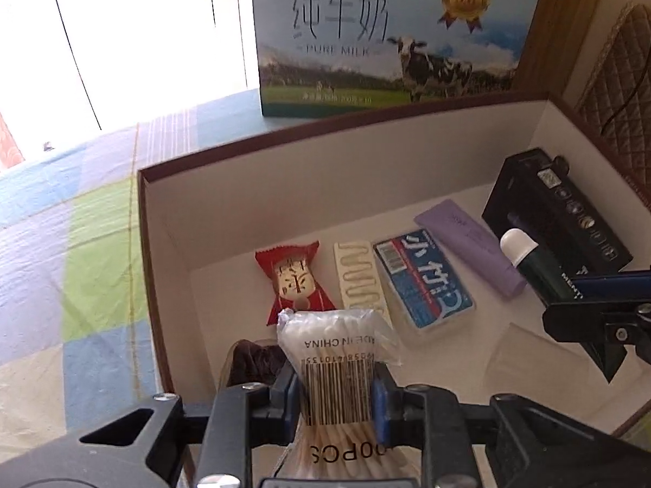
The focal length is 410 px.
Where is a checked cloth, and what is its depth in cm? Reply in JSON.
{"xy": [31, 263], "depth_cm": 32.0}
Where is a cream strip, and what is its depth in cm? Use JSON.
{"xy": [359, 279], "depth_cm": 27.4}
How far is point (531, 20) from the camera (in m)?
0.305
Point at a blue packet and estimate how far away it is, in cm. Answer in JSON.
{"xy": [419, 279], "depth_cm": 29.1}
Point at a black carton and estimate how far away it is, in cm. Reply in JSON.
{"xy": [557, 213], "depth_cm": 27.0}
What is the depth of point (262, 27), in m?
0.342
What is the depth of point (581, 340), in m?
0.143
